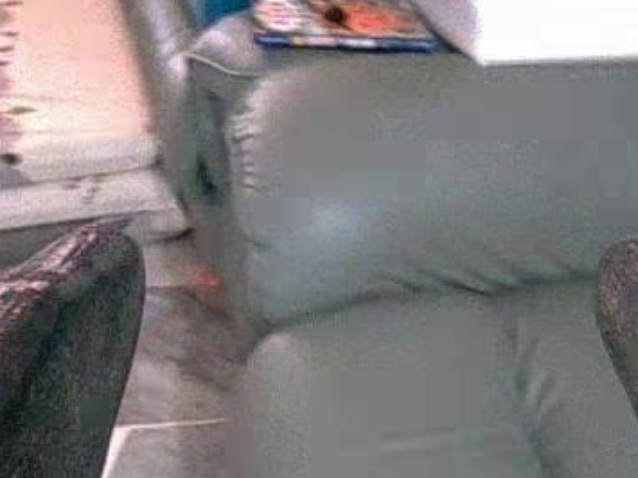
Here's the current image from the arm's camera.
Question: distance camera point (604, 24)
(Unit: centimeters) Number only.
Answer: 75.4

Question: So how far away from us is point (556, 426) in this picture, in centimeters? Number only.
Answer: 60.7

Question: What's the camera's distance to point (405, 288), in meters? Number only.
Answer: 0.672

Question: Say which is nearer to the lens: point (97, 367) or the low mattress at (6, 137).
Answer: point (97, 367)

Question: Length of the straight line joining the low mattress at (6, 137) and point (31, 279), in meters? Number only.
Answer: 1.319

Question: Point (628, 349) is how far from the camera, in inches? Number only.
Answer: 3.7

